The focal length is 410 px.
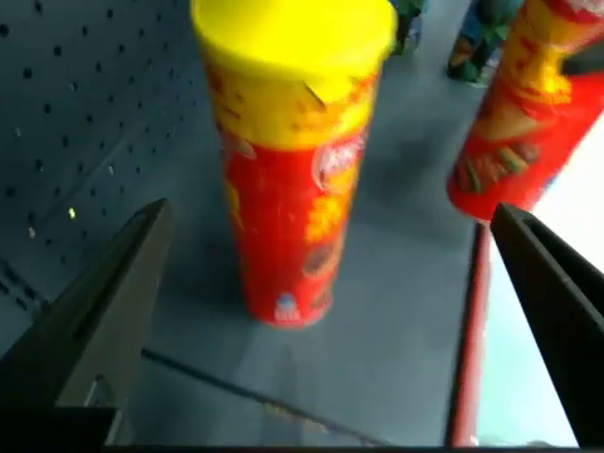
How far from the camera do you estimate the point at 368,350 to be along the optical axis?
286mm

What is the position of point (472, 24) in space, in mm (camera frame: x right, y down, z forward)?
(179, -211, 439)

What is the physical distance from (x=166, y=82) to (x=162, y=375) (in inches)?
10.07

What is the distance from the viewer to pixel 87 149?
12.12 inches

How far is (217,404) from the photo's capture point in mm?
264

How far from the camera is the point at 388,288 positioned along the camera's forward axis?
1.033ft

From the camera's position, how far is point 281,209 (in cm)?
19.4

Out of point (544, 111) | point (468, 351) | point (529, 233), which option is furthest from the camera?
point (468, 351)

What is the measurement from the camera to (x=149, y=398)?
26.6cm

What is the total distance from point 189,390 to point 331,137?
19.6 cm

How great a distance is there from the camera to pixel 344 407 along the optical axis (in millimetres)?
263

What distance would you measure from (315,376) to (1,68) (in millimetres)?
259

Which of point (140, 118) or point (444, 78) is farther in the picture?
point (444, 78)

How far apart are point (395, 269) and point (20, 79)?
27.7 cm

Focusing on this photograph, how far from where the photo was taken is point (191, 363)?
280 mm

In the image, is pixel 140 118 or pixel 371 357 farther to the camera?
pixel 140 118

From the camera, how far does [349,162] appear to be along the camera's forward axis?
0.604 ft

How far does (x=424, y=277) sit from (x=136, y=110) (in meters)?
0.271

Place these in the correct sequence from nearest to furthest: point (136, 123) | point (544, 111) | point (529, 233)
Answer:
point (529, 233) < point (544, 111) < point (136, 123)

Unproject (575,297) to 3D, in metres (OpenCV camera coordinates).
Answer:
(0.060, 0.016, 0.090)

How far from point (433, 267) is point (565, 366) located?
238mm

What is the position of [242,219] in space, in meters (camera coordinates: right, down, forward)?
(-0.030, -0.003, 0.214)
